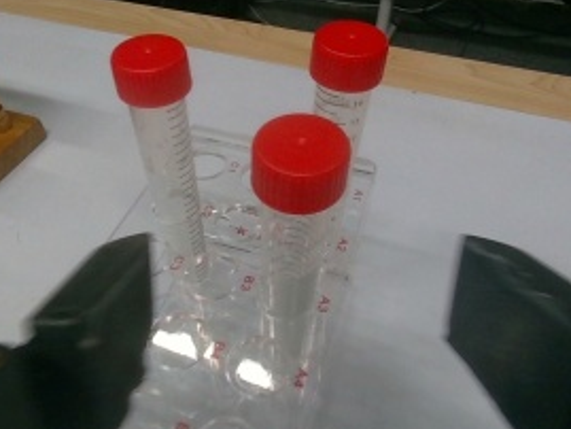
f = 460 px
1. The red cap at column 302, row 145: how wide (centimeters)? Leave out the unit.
1.9
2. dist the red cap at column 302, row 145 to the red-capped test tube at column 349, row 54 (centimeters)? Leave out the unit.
4.2
